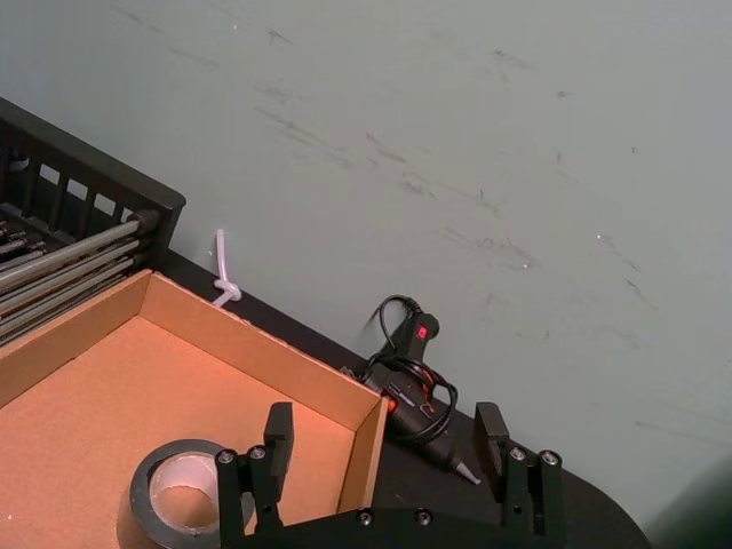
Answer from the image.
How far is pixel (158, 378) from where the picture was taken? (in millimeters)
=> I'd estimate 295 millimeters.
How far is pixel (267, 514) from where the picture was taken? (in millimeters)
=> I'd estimate 137 millimeters.
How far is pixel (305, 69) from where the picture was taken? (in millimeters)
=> I'd estimate 364 millimeters.
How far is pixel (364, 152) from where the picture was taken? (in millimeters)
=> I'd estimate 378 millimeters.
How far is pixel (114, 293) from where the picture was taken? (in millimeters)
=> I'd estimate 287 millimeters.
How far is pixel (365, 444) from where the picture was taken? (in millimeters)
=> I'd estimate 302 millimeters.
